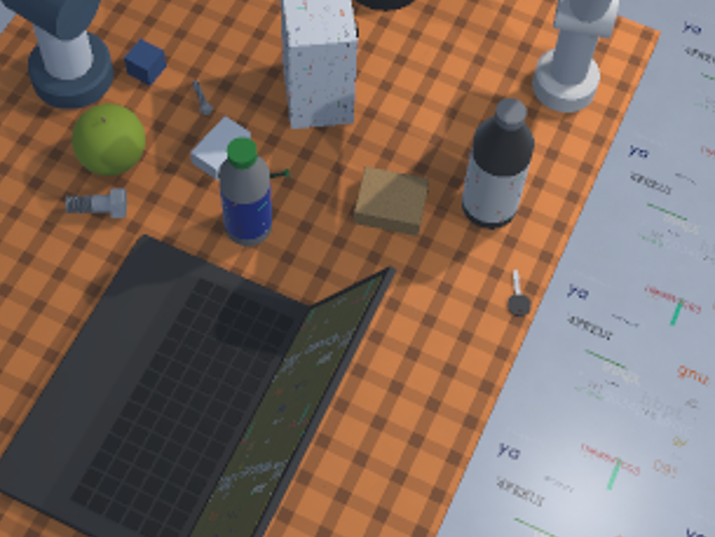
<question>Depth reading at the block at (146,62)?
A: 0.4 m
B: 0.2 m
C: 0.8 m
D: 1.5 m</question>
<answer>D</answer>
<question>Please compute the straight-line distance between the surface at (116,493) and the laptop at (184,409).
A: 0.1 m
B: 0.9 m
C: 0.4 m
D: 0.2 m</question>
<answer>A</answer>
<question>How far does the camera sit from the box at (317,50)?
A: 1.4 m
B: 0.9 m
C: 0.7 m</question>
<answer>A</answer>
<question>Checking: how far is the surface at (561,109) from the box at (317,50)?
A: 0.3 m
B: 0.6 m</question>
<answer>A</answer>
